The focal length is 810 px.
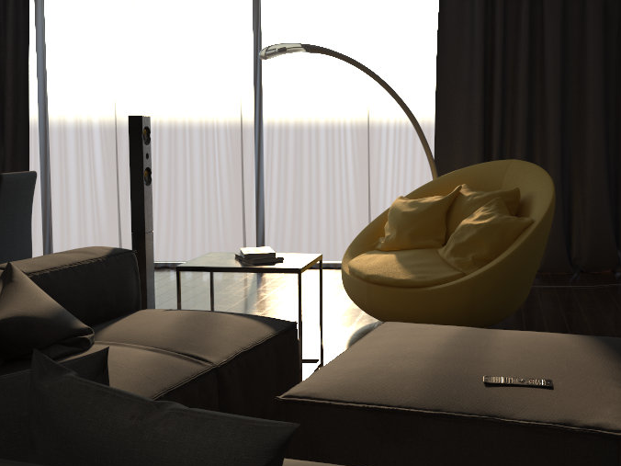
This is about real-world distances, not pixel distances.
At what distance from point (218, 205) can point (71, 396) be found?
19.1 ft

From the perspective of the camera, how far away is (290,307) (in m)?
5.56

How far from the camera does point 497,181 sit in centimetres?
512

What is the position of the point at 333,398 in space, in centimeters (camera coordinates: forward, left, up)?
(247, -7, -50)

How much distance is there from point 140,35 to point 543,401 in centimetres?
563

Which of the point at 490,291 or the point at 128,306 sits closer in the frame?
the point at 128,306

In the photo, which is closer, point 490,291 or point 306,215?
point 490,291

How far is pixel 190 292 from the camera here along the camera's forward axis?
6.16m

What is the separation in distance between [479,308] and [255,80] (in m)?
3.52

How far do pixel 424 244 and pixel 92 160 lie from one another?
3509 millimetres

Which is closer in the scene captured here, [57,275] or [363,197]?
[57,275]

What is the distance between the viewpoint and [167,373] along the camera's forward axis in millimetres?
2717

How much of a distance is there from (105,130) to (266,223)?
1614mm

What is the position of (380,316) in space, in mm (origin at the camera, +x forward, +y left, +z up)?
(4681, -407, -482)

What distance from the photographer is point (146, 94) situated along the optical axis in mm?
7096

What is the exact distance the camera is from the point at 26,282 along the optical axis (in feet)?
9.81

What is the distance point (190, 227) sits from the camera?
718 centimetres

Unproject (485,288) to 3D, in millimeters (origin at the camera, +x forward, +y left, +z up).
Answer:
(4196, -918, -291)

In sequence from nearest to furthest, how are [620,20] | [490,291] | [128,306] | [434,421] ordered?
[434,421], [128,306], [490,291], [620,20]

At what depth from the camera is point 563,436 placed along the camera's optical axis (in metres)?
2.18

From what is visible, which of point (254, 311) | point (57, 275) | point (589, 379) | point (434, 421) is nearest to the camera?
point (434, 421)

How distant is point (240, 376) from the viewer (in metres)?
2.98

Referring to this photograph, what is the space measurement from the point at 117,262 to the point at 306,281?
9.72 feet
